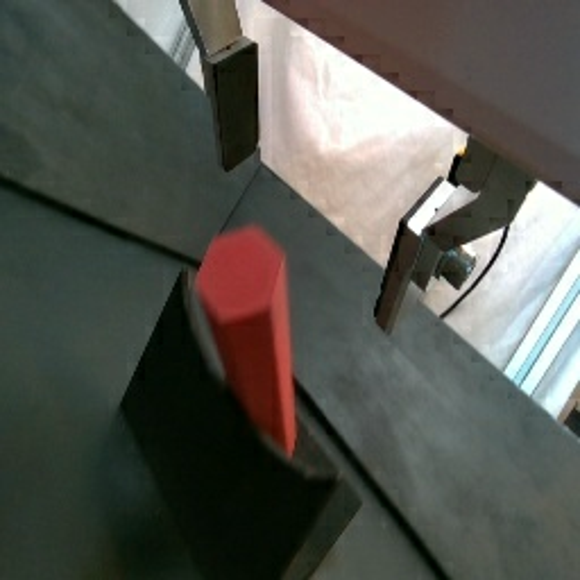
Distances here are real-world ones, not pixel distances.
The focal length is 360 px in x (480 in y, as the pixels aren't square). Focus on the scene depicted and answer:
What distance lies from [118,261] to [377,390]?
0.966 feet

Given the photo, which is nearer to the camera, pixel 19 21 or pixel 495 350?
pixel 19 21

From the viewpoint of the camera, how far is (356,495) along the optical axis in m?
0.235

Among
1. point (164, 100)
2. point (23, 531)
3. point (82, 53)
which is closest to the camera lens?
point (23, 531)

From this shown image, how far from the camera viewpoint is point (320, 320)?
0.454 m

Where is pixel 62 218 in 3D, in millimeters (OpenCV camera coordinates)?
(-213, -53, 339)

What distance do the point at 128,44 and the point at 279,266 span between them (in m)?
0.411

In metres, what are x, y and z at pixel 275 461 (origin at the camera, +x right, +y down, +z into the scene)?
(-0.003, 0.055, 0.155)

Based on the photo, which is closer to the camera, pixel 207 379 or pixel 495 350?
pixel 207 379

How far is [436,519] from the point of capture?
33.0 centimetres

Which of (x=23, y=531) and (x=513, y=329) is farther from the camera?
(x=513, y=329)

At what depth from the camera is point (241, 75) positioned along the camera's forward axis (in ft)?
0.467

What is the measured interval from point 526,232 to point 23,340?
0.597 metres

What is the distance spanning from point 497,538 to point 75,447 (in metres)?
0.354

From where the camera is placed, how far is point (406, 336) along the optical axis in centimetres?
44.4

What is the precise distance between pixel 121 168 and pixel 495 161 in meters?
0.403

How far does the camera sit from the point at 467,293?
1.753 feet

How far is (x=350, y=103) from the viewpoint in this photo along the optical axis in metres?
0.674

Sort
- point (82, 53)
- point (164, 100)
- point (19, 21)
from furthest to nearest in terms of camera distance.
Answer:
point (164, 100) → point (82, 53) → point (19, 21)

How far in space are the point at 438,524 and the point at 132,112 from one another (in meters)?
0.468

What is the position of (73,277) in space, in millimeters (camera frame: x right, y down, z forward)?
(-166, -9, 278)

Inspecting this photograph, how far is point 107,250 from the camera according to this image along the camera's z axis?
35.3 centimetres

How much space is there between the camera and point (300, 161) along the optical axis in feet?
2.312
